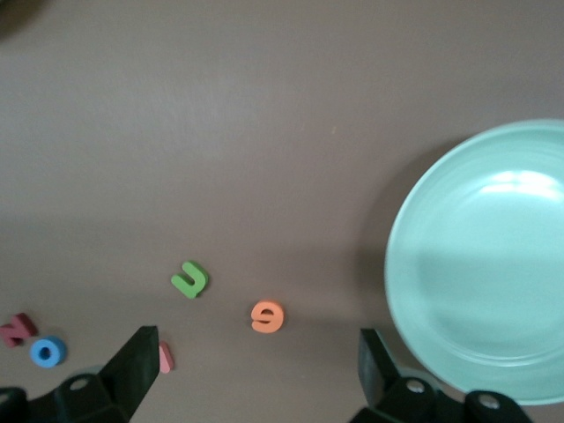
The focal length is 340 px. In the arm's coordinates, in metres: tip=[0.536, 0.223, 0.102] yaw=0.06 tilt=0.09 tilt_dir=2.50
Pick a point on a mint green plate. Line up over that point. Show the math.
Mint green plate: at (474, 255)
Where the gripper would land: (279, 279)
Gap right in the picture ≈ 0.149 m
Gap up in the picture ≈ 0.022 m
Picture right, in the arm's axes = (cos(yaw), sin(yaw)) = (cos(0.06), sin(0.06)) = (0.998, 0.060)
Picture up, in the arm's axes = (-sin(yaw), cos(yaw)) = (-0.060, 0.998)
Move = gap right × picture right + gap up × picture up = 0.149 × (0.998, 0.060) + 0.022 × (-0.060, 0.998) = (0.147, 0.031) m
Target = tip + move = (0.536, 0.223) + (0.147, 0.031) = (0.683, 0.254) m
Distance to move = √(0.147² + 0.031²) = 0.150 m
Lined up before moving (within 0.02 m)? 0.150 ≥ 0.02, so no
